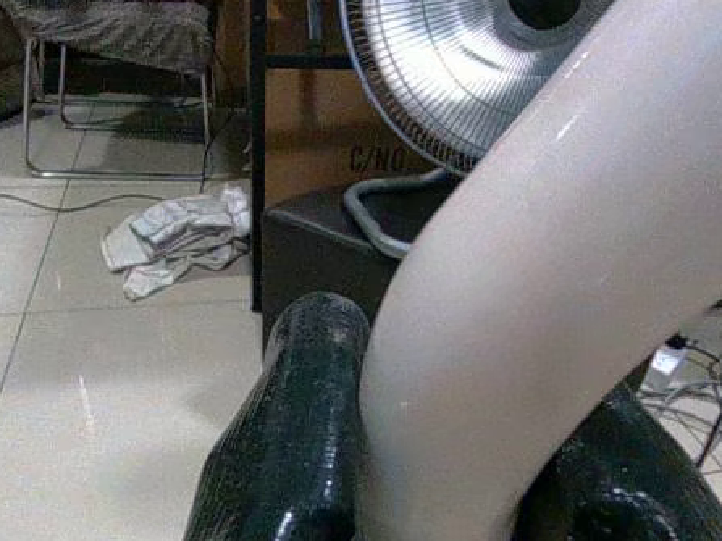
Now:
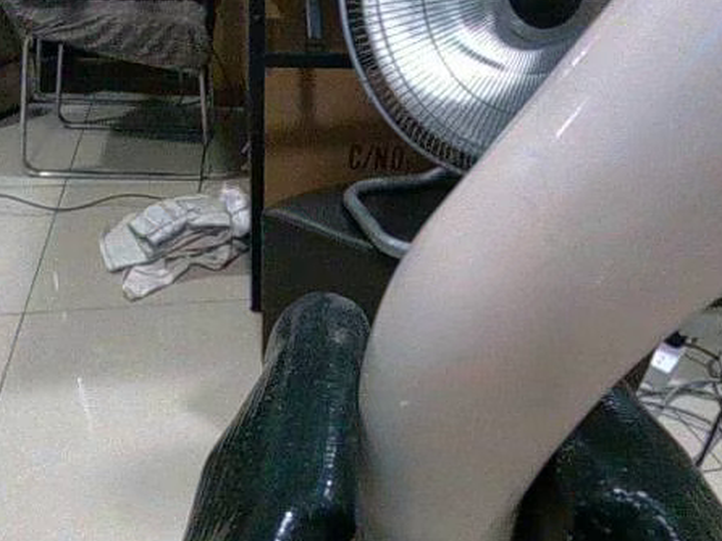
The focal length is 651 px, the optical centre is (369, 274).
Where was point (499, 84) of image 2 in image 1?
[499, 85]
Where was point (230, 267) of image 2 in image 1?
[231, 267]
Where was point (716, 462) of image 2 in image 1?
[716, 464]
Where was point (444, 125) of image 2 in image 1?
[444, 126]
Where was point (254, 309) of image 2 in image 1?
[254, 309]
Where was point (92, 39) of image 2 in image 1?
[95, 40]
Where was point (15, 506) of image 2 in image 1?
[15, 505]
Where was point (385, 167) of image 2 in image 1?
[386, 168]
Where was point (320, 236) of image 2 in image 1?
[320, 237]
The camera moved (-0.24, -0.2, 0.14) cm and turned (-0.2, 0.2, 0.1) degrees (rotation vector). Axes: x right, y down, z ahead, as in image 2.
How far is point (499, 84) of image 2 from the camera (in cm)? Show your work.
In image 1: (499, 85)
Lens distortion: small
With the camera's turn undone = (499, 85) rotated by (0.2, -0.2, -0.1) degrees = (496, 82)
Shift in x = 496 - 499 = -3 px, too small to triangulate
Estimated depth ≈ 72.6 cm
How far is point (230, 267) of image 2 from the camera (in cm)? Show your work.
In image 1: (231, 267)
Lens distortion: small
With the camera's turn undone = (231, 267) rotated by (0.2, -0.2, -0.1) degrees = (229, 265)
Shift in y = 265 - 267 = -2 px, too small to triangulate
Estimated depth ≈ 125.5 cm
